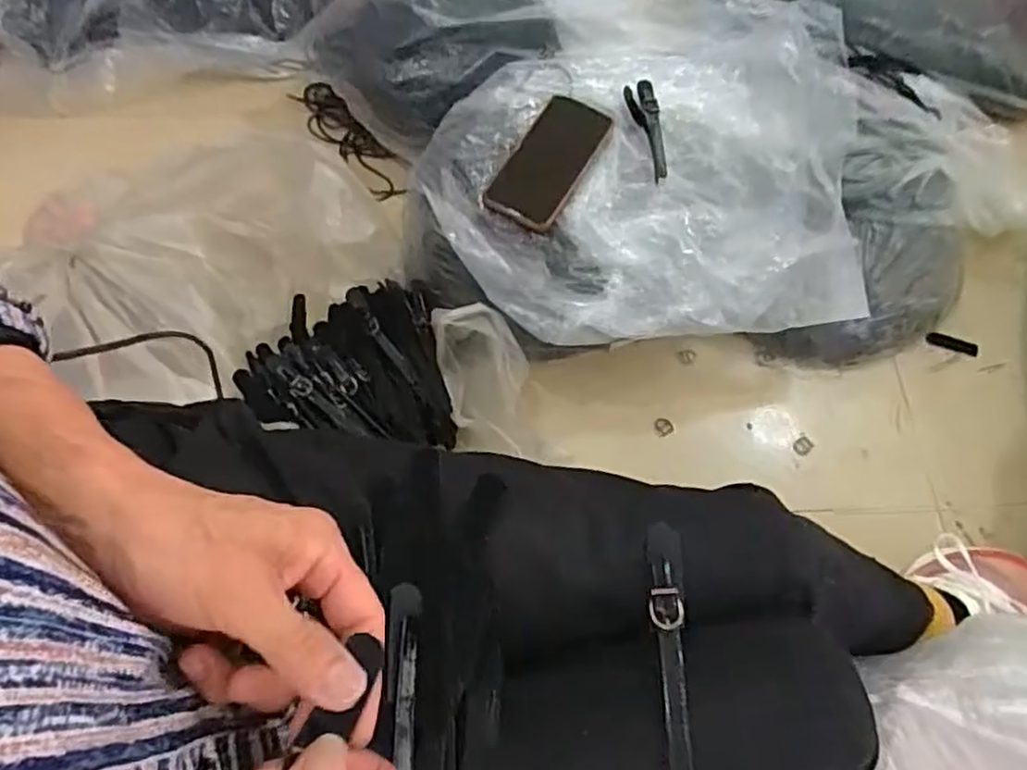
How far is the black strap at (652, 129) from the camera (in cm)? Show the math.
Opposite edges: (627, 85), (660, 182)
Actual size ≈ 11.5 cm
Apparent size = √((660 - 627)² + (182 - 85)²) = 102 px
Focal length ≈ 700 px
Distance from the camera = focal length · actual size / apparent size = 700 · 11.5 / 102 = 78.9 cm
